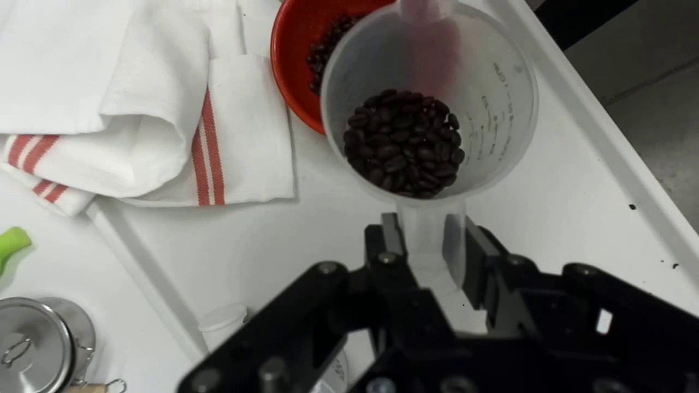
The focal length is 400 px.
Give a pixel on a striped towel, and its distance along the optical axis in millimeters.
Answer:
(246, 142), 385 millimeters

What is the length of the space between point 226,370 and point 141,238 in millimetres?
365

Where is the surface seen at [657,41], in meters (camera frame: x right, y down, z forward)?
(0.886, -0.445, 1.153)

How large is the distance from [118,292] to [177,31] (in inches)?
10.16

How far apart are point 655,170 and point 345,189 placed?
45.51 inches

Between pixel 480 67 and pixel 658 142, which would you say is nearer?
pixel 480 67

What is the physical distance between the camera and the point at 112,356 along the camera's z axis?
0.40m

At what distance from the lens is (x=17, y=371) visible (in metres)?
0.36

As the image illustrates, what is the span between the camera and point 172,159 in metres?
0.33

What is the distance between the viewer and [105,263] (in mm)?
399

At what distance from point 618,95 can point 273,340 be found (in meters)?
1.36

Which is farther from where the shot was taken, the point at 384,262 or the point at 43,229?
the point at 43,229

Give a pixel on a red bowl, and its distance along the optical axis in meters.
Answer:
[283, 60], 0.367 meters

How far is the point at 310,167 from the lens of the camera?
1.308 ft

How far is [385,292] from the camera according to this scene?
10.6 centimetres

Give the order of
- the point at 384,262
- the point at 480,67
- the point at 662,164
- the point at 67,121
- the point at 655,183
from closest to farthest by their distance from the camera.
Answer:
the point at 384,262 < the point at 480,67 < the point at 67,121 < the point at 655,183 < the point at 662,164

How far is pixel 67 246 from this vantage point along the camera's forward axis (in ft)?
1.31

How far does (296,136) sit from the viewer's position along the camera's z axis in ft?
1.31

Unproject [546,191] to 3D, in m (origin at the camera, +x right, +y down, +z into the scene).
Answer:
(0.194, -0.005, 0.395)

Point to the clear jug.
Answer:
(497, 164)
